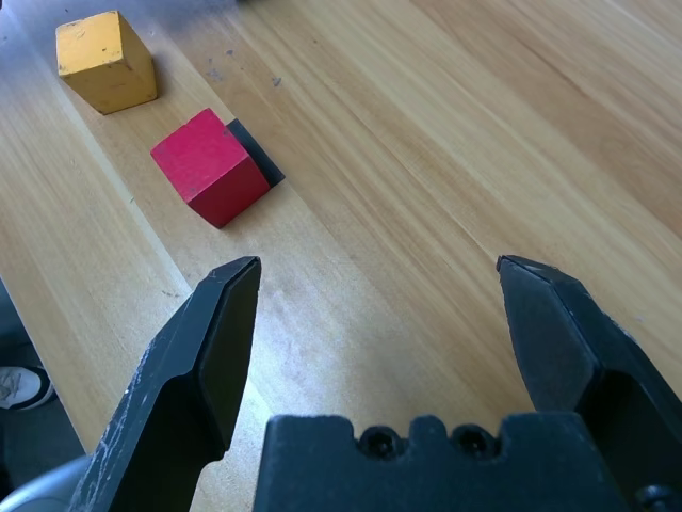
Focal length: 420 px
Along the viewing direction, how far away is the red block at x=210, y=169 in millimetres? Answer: 210 mm
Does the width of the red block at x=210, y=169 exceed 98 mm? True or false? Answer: false
